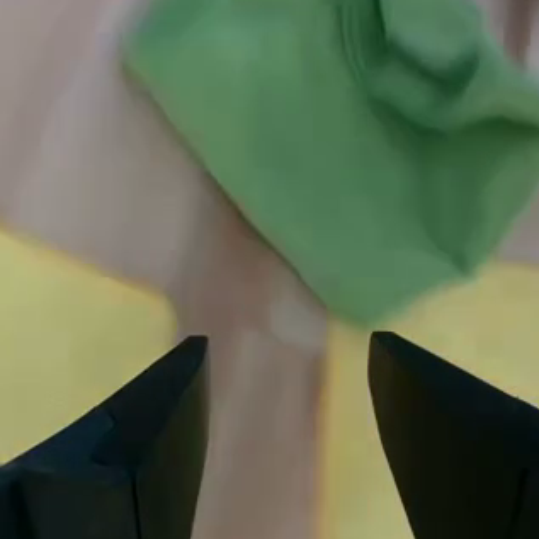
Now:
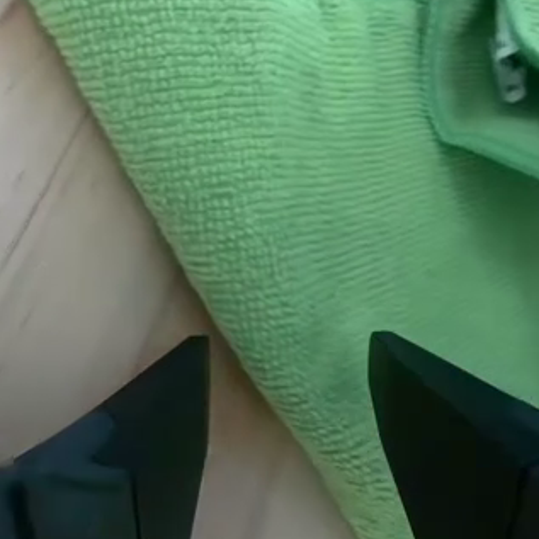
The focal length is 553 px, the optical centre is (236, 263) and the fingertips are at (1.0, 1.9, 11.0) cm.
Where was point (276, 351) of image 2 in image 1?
[268, 213]
